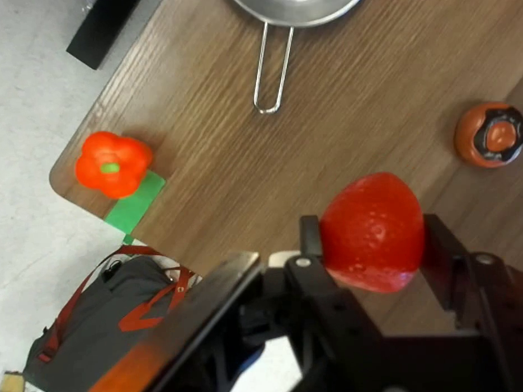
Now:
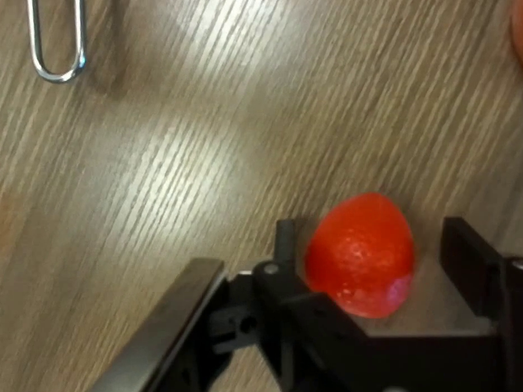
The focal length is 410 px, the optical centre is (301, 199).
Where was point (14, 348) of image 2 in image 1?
[188, 232]
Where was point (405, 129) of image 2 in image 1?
[402, 162]
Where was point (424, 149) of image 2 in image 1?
[408, 172]
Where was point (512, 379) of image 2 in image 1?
on the gripper
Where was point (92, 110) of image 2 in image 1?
[260, 120]
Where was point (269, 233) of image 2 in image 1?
[331, 197]
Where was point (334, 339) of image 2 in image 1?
on the gripper
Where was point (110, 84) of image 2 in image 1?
[272, 110]
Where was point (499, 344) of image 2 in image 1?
on the gripper
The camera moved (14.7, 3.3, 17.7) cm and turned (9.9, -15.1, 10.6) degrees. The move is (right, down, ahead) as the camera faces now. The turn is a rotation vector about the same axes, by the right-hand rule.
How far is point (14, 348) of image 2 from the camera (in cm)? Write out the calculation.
Match in image 1: (188, 232)
Lens distortion: small
Corrected for the turn = (188, 232) rotated by (-9.9, 15.1, -10.6) degrees = (311, 313)
Shift in x = 311 − 14 = 297 px
Pixels from centre = 311 − 301 = 10 px
Depth = (focal length × move right − pixels from centre × move ahead) / shift = (410 × 14.7 − 10 × 17.7) / 297 = (6027 − 177) / 297 = 5850 / 297 = 19.7 cm
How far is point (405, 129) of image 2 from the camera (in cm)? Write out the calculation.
Match in image 1: (402, 162)
Lens distortion: small
Corrected for the turn = (402, 162) rotated by (-9.9, 15.1, -10.6) degrees = (523, 202)
Shift in x = 523 − 405 = 118 px
Pixels from centre = 523 − 301 = 222 px
Depth = (focal length × move right − pixels from centre × move ahead) / shift = (410 × 14.7 − 222 × 17.7) / 118 = (6027 − 3929.4) / 118 = 2097.6 / 118 = 17.8 cm
